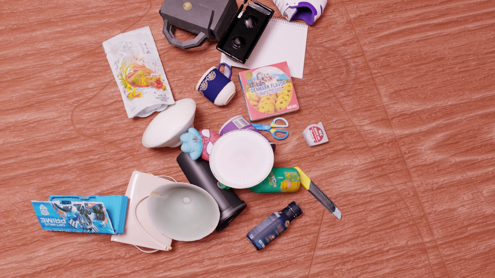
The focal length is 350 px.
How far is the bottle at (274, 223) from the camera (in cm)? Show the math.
Opposite edges: (251, 243), (299, 205)
Actual size parallel to the image plane: about 15.9 cm
Size in the image = sqrt((299 - 251)^2 + (243 - 205)^2) = 61 px
Depth = focal length * actual size / size in the image = 350 * 15.9 / 61 = 91.2 cm
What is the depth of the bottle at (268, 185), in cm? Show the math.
Opposite edges: (217, 182), (300, 180)
Actual size parallel to the image plane: about 21.4 cm
Size in the image = sqrt((300 - 217)^2 + (182 - 180)^2) = 83 px
Depth = focal length * actual size / size in the image = 350 * 21.4 / 83 = 90.2 cm
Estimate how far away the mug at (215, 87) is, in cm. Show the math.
Opposite edges: (230, 66), (206, 98)
Actual size parallel to the image plane: about 10.9 cm
Size in the image = sqrt((230 - 206)^2 + (98 - 66)^2) = 40 px
Depth = focal length * actual size / size in the image = 350 * 10.9 / 40 = 95.4 cm
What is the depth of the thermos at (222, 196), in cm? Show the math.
Opposite edges: (181, 152), (225, 227)
Actual size parallel to the image plane: about 22.8 cm
Size in the image = sqrt((225 - 181)^2 + (227 - 152)^2) = 87 px
Depth = focal length * actual size / size in the image = 350 * 22.8 / 87 = 91.7 cm
